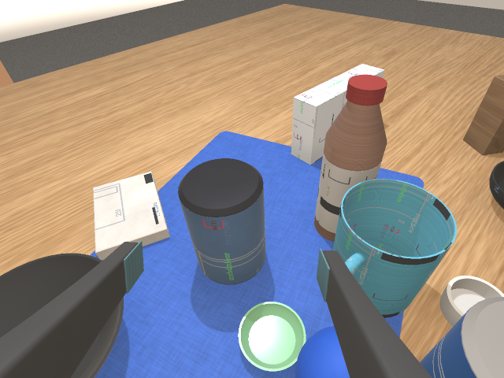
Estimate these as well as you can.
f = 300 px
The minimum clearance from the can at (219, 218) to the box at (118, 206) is 4.4 centimeters.
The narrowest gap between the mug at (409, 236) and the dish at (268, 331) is 3.0 centimeters.
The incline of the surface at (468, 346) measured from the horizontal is 46°.
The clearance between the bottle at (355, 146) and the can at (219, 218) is 6.6 centimeters.
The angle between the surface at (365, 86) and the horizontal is 2°.
